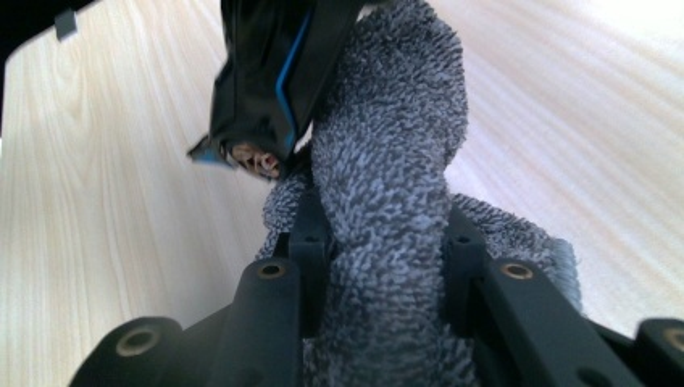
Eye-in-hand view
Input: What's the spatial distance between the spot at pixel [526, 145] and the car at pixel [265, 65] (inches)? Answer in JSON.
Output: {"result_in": 5.2}
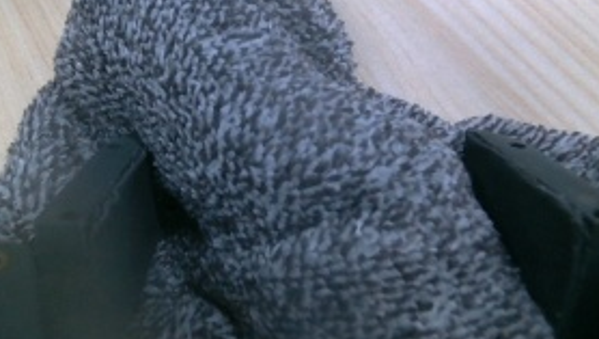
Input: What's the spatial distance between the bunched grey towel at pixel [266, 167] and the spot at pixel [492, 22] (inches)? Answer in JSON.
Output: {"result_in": 3.7}
